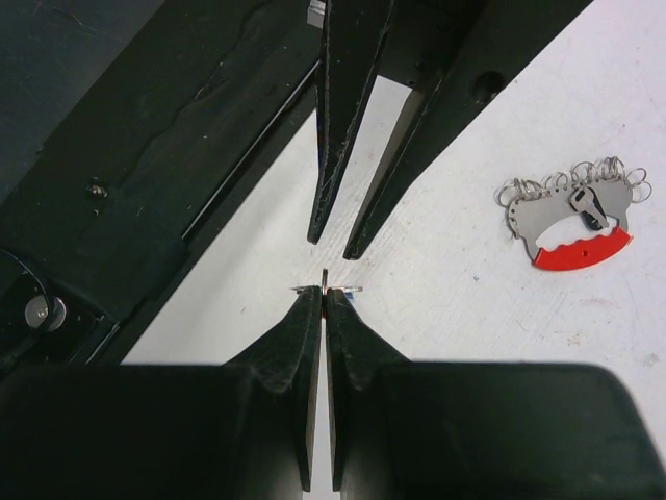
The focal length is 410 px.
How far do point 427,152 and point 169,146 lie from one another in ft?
0.94

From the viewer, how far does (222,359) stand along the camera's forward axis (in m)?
0.36

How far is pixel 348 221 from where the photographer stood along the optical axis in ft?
1.25

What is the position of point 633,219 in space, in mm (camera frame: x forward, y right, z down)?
(436, 326, -32)

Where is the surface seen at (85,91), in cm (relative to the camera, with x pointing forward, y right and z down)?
(34.2, -20.7, -13.3)

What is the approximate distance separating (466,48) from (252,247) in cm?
27.9

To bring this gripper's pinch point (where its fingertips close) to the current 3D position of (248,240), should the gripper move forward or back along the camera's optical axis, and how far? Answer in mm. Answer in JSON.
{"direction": "forward", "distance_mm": 214}

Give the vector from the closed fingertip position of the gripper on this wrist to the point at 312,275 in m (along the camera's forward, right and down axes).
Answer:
(0.223, -0.013, 0.006)

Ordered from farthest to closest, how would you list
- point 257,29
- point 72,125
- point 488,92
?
point 257,29 > point 72,125 > point 488,92

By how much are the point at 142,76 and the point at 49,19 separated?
0.09m

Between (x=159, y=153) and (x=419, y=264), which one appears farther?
(x=419, y=264)

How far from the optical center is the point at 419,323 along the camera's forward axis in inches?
15.32

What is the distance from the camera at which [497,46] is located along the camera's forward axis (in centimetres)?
10.9

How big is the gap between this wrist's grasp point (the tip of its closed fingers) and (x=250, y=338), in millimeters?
230

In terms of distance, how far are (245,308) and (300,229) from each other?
8.5cm

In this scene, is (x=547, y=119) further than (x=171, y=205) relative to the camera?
Yes

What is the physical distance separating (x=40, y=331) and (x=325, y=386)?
0.24 metres

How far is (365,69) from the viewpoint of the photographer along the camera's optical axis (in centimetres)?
12.0

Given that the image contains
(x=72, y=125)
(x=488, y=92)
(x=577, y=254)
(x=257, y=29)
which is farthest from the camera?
(x=577, y=254)

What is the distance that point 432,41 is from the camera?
0.389ft

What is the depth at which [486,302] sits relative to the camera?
402mm

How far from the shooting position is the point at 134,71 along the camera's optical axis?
350mm

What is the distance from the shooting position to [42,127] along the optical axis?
33.5 cm

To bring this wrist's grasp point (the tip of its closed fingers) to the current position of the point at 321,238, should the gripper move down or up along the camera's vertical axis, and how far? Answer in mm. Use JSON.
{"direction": "up", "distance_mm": 28}

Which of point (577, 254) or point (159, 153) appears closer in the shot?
point (159, 153)

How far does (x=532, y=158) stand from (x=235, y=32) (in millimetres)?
313

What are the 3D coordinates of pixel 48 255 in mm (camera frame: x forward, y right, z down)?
(332, -231, 6)
